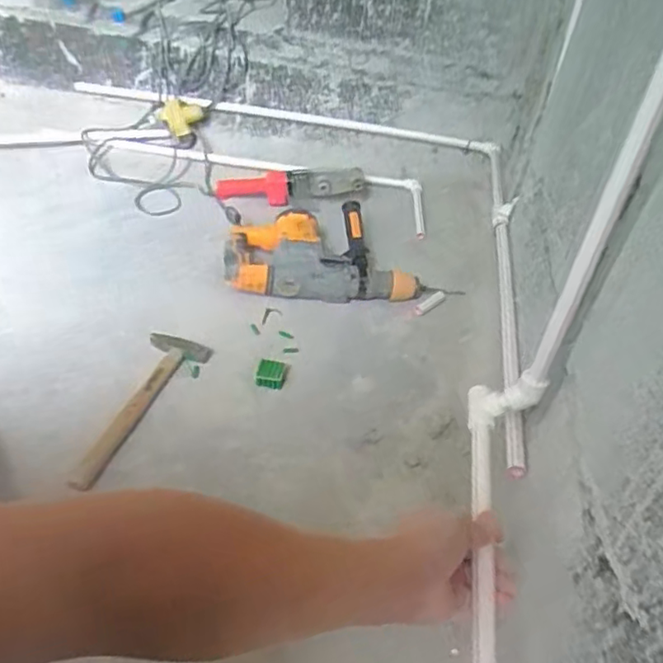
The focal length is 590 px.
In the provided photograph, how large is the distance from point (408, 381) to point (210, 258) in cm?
45.6

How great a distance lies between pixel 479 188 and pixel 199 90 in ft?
2.54

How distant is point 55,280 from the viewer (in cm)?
108.5

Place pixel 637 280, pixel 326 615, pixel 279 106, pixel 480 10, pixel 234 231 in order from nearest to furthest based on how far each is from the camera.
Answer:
pixel 326 615, pixel 637 280, pixel 234 231, pixel 480 10, pixel 279 106

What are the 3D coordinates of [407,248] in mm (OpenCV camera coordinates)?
(171, -186, 1319)

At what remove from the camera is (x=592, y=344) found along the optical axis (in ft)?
1.74

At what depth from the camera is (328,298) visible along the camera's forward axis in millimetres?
1104

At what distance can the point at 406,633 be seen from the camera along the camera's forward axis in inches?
25.52

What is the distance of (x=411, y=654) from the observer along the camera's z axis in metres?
0.64

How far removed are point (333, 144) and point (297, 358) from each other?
767 mm

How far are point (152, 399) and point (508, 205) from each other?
731 mm

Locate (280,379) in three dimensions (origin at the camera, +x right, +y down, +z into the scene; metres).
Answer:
(-0.079, 0.075, 0.919)

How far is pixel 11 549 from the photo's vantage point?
0.26m

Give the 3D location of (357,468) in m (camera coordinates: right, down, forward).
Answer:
(0.037, 0.194, 0.830)

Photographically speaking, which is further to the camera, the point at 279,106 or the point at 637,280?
the point at 279,106

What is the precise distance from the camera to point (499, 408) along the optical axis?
642 mm

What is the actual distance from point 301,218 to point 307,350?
33.0 cm

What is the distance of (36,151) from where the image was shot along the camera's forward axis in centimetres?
142.5

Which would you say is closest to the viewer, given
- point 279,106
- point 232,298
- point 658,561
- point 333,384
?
point 658,561

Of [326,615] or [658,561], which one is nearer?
[658,561]

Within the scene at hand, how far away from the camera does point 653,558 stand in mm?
341

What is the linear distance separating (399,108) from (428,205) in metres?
0.26
